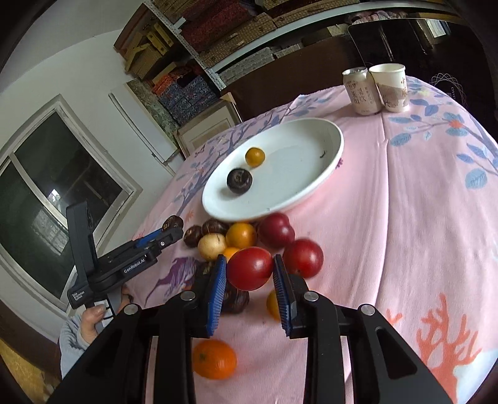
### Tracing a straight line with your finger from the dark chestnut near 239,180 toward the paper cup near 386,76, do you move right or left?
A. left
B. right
B

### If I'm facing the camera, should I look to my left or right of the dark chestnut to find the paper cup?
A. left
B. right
A

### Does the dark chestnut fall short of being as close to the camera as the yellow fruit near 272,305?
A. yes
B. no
A

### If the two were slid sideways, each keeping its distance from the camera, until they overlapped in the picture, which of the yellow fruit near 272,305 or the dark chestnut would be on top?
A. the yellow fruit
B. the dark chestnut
A

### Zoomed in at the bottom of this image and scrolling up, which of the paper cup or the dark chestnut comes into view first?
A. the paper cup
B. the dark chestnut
B

